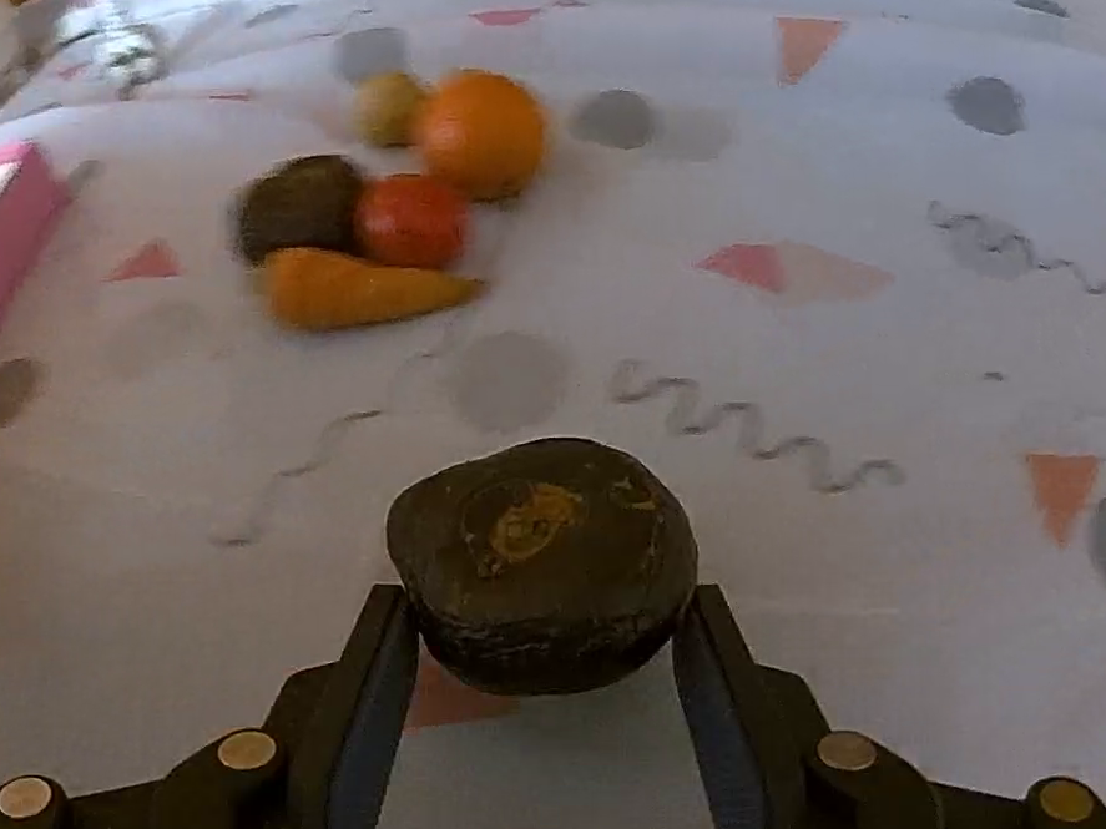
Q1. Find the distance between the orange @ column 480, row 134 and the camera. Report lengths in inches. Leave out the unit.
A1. 8.2

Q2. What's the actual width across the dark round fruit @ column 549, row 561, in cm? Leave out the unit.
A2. 4.3

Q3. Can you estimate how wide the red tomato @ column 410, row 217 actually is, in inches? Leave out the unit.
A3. 1.2

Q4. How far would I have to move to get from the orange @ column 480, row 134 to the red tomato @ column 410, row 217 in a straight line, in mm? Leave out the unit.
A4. 34

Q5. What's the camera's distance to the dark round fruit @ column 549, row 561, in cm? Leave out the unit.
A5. 11.0

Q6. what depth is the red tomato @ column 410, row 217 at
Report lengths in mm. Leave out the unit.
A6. 197

